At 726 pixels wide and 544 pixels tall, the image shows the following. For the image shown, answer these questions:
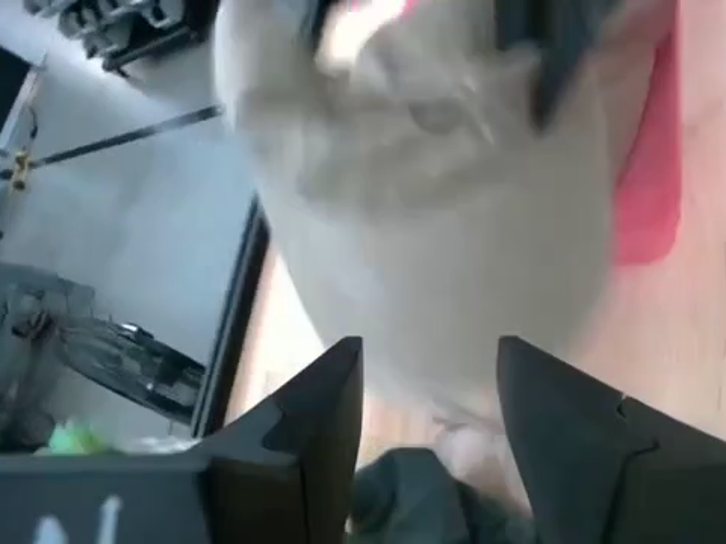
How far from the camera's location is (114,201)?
8.539 ft

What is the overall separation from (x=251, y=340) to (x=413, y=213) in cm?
31.7

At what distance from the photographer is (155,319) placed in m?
2.01

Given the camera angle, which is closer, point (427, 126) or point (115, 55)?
point (427, 126)

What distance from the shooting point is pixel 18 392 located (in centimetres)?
232.8

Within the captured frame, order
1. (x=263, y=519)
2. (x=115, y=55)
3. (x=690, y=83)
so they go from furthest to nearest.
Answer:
1. (x=115, y=55)
2. (x=690, y=83)
3. (x=263, y=519)

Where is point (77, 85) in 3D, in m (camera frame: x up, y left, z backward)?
(1.309, 1.995, -3.523)

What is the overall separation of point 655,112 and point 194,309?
1.81m

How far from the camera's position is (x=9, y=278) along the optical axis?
2191mm

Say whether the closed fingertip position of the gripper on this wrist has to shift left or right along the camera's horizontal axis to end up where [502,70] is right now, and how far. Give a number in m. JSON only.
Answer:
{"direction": "right", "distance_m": 0.028}

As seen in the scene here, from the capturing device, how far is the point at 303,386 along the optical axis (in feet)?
0.27

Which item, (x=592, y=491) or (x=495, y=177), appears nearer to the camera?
(x=592, y=491)

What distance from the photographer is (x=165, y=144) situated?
250.2 cm

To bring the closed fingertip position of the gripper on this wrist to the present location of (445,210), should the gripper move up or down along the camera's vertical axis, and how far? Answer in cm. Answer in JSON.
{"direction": "up", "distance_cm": 4.1}

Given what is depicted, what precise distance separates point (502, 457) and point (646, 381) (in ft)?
0.30

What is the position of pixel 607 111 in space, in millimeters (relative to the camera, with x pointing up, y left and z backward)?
(85, -129, -252)

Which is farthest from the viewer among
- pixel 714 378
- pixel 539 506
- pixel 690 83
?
pixel 690 83

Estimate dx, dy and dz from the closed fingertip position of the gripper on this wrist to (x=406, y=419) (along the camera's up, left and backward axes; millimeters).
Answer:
(-81, -14, -226)

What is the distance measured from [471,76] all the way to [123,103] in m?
3.32

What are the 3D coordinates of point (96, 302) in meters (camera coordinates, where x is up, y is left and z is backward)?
(-0.146, 1.248, -2.346)

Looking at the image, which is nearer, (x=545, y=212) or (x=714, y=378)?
(x=545, y=212)

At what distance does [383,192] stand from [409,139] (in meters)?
0.02

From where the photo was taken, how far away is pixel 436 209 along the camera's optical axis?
0.554 feet

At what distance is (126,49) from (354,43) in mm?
3291

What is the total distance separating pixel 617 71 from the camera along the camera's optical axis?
9.77 inches

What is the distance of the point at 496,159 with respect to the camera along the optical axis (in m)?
0.16

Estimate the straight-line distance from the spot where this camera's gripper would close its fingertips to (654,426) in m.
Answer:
0.05
